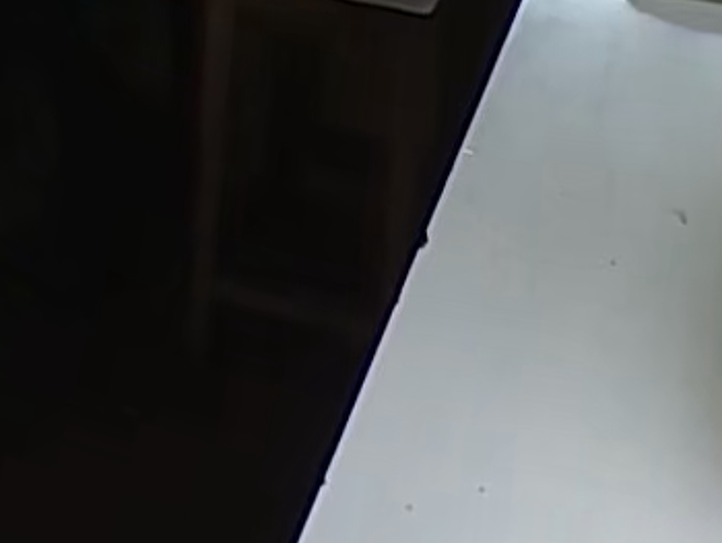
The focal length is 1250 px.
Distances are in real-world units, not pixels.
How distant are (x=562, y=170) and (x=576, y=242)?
0.065 meters

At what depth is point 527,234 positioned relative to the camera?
78.4 centimetres

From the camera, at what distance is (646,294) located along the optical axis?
0.756 metres

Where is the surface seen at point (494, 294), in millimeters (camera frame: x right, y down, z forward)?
(80, 13, 744)

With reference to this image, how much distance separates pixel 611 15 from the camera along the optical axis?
94.1 centimetres

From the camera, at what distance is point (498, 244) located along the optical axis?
2.527 feet

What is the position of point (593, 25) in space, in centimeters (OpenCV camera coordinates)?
(17.5, -18.5, 92.0)

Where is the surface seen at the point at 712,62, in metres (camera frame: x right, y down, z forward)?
(0.267, -0.158, 0.918)

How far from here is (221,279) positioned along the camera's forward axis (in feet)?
5.978

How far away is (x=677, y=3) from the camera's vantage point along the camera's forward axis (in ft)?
3.340

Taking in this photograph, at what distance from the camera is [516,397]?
2.244 ft

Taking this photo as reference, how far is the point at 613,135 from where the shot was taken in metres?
0.859

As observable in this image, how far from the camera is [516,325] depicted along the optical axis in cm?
73.1
